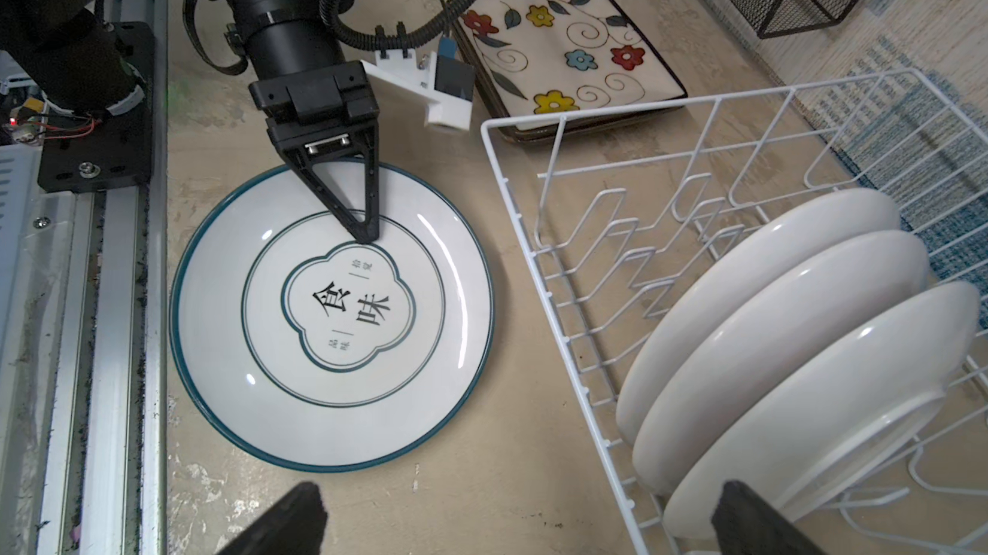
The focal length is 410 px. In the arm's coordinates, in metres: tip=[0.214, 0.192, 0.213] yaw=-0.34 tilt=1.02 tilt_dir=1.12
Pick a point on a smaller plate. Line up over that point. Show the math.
Smaller plate: at (863, 396)
Spot straight below the gripper: (463, 529)
Error right in the picture ≈ 0.156 m
Error up in the picture ≈ 0.041 m
Picture right, in the arm's axes = (cos(yaw), sin(yaw)) = (cos(-0.34), sin(-0.34)) = (0.943, -0.333)
Picture up, in the arm's axes = (-sin(yaw), cos(yaw)) = (0.333, 0.943)
Move = error right * picture right + error up * picture up = 0.156 * (0.943, -0.333) + 0.041 * (0.333, 0.943) = (0.161, -0.013) m
Goal = tip + move = (0.214, 0.192) + (0.161, -0.013) = (0.375, 0.179) m
Length of the move = sqrt(0.161^2 + (-0.013)^2) = 0.162 m
Already lined up (within 0.02 m)? 0.162 >= 0.02, so no
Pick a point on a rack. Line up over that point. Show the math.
Rack: at (628, 226)
Spot straight below the gripper: (463, 529)
Error right in the picture ≈ 0.147 m
Error up in the picture ≈ 0.242 m
Picture right, in the arm's axes = (cos(yaw), sin(yaw)) = (cos(-0.34), sin(-0.34)) = (0.943, -0.333)
Picture up, in the arm's axes = (-sin(yaw), cos(yaw)) = (0.333, 0.943)
Move = error right * picture right + error up * picture up = 0.147 * (0.943, -0.333) + 0.242 * (0.333, 0.943) = (0.219, 0.179) m
Goal = tip + move = (0.214, 0.192) + (0.219, 0.179) = (0.433, 0.371) m
Length of the move = sqrt(0.219^2 + 0.179^2) = 0.283 m
Already lined up (within 0.02 m)? 0.283 >= 0.02, so no
